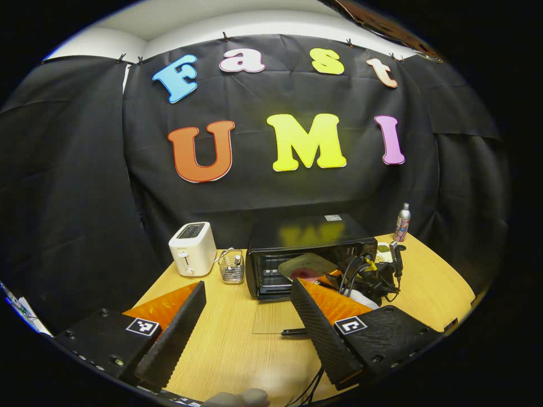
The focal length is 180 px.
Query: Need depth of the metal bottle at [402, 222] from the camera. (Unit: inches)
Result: 24.6 inches
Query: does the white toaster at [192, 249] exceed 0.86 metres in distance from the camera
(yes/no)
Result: no
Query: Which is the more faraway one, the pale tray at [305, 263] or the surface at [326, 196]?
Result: the surface at [326, 196]
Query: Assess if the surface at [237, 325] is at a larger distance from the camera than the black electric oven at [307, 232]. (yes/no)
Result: no
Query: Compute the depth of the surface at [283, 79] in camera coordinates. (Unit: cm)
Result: 67.5 centimetres
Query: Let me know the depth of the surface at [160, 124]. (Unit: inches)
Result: 25.9 inches
